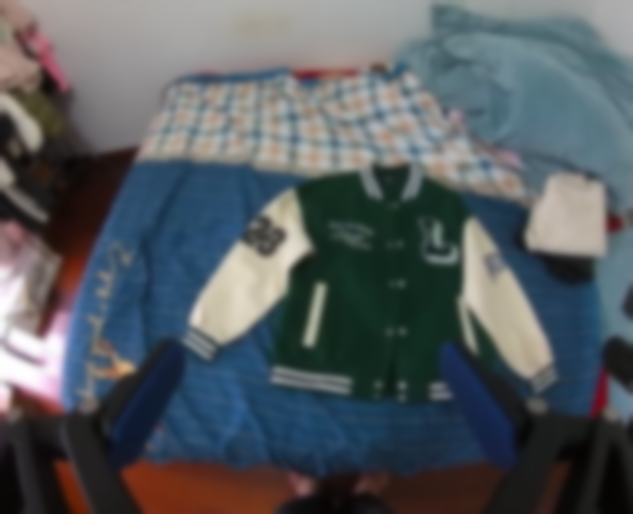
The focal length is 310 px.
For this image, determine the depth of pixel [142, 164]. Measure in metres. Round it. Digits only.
0.95

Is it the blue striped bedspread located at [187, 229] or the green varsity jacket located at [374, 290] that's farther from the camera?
blue striped bedspread

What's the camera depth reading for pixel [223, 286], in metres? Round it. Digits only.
0.72

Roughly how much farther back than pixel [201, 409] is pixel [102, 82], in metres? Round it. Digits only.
0.58

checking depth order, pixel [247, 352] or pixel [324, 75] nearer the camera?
pixel [247, 352]

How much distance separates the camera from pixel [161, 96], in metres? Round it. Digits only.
1.31

